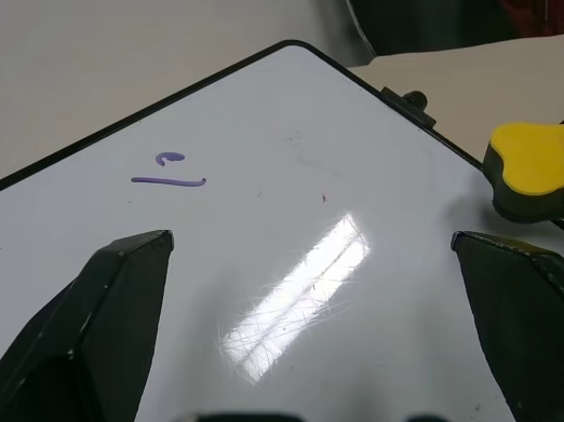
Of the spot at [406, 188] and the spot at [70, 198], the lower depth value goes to the spot at [70, 198].
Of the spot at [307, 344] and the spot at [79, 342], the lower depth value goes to the spot at [79, 342].
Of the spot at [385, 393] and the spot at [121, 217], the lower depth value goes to the spot at [385, 393].
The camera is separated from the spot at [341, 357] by 6 in.
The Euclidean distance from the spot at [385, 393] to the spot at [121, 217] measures 4 in.
